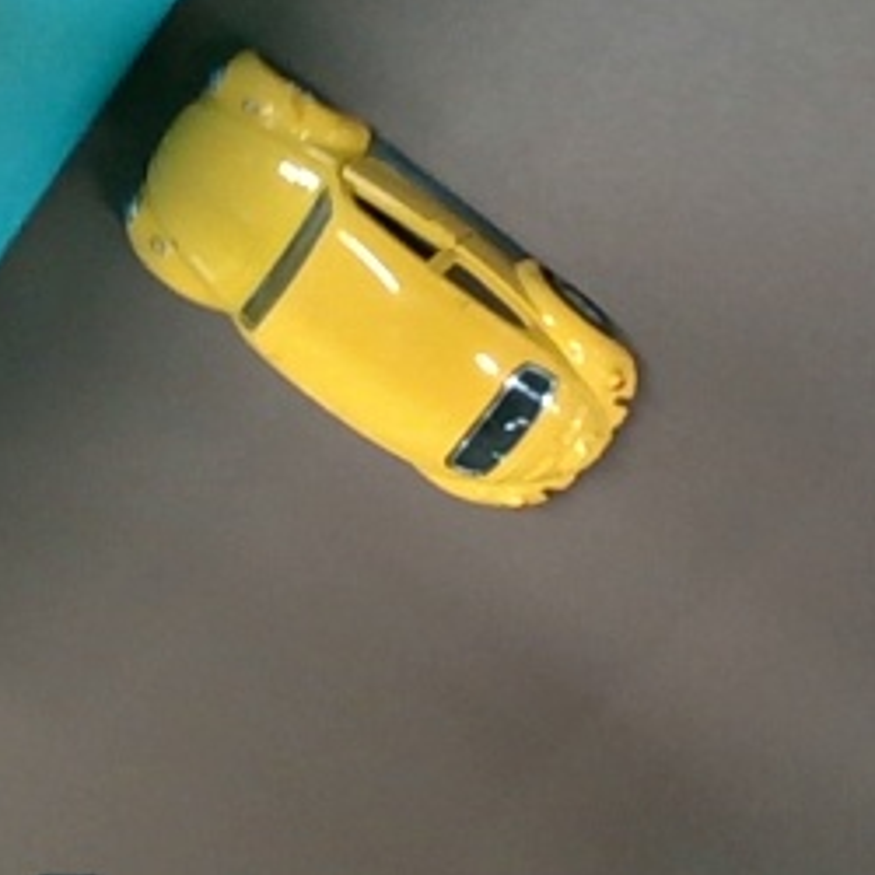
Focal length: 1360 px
Question: Give me the depth of the car. Use cm. Just the number.
Answer: 25.7

Question: Does a 2 centimetres opening suffice to grasp the car across its width?
Answer: No

Question: What's the real length of the car, longest dimension, in cm? Just the number.
Answer: 10.6

